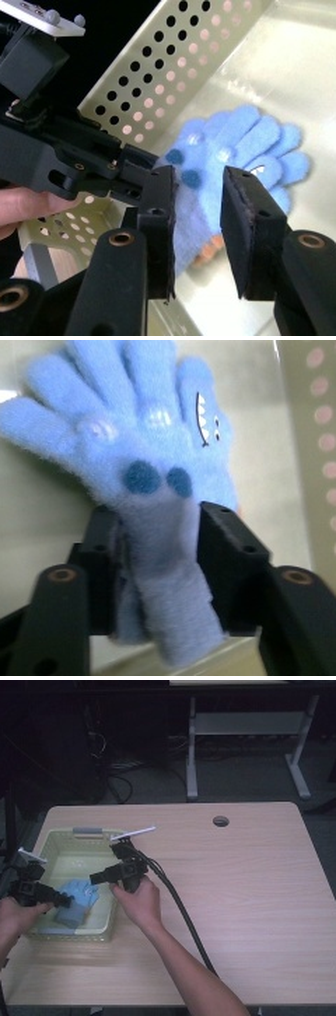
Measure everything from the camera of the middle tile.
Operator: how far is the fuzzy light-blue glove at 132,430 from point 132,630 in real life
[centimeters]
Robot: 6.9 cm
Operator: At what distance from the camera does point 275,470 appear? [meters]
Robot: 0.186 m
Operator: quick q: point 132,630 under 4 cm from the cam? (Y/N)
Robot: N
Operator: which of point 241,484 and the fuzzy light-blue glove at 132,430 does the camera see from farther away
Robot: point 241,484
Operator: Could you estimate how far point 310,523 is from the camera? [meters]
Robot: 0.191 m
